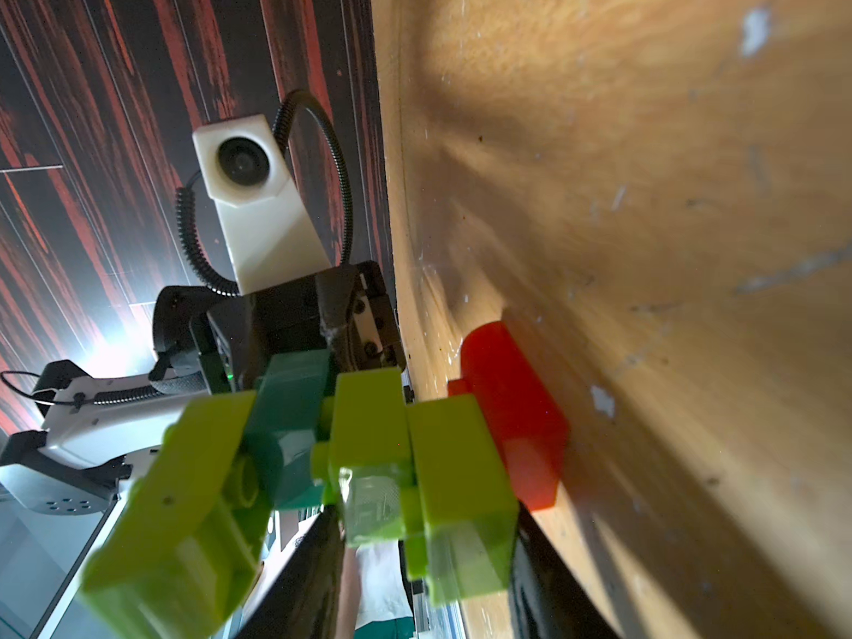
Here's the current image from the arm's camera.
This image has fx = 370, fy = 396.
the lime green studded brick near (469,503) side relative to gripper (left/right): Right
